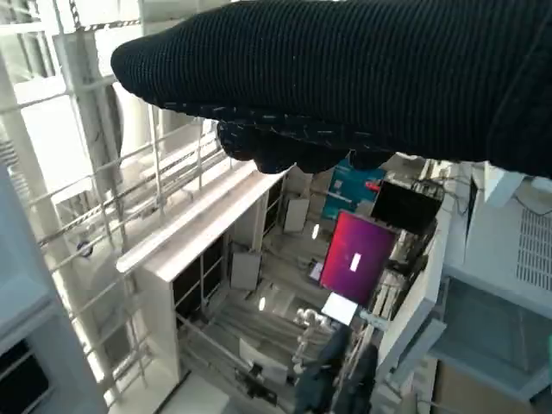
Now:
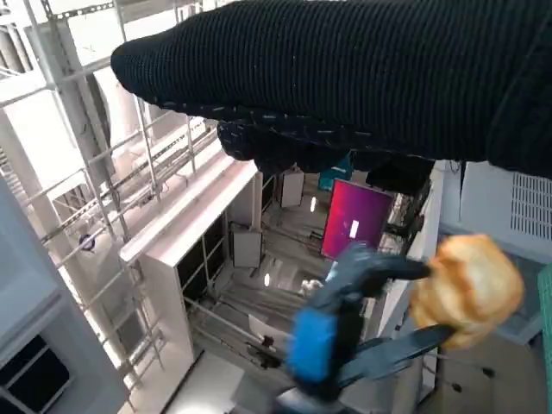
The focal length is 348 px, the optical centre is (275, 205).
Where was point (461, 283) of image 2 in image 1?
moved
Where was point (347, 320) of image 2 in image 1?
moved
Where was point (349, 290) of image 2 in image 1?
moved
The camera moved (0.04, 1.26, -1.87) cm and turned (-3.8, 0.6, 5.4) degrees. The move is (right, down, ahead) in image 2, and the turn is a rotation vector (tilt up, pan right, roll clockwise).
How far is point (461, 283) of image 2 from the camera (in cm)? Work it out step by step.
In image 1: it moved, so can't triangulate
Estimated depth: about 22.9 cm
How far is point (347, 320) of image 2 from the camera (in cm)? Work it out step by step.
In image 1: it moved, so can't triangulate
Estimated depth: about 25.4 cm
